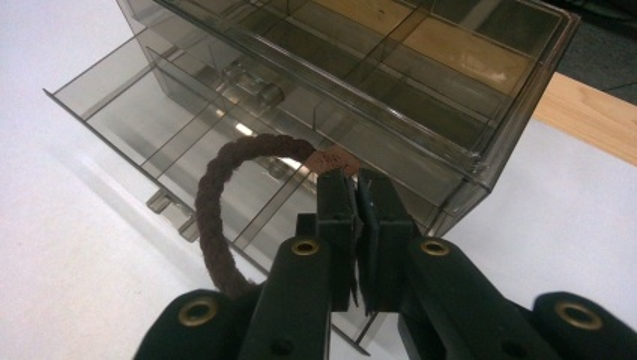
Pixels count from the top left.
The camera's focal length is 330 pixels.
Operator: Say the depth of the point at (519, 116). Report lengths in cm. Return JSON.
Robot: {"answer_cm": 13.5}
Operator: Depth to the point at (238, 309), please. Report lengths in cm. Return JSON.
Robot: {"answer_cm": 6.0}
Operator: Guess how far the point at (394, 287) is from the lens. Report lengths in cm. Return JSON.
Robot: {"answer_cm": 7.8}
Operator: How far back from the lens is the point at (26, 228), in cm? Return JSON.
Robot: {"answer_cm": 21.3}
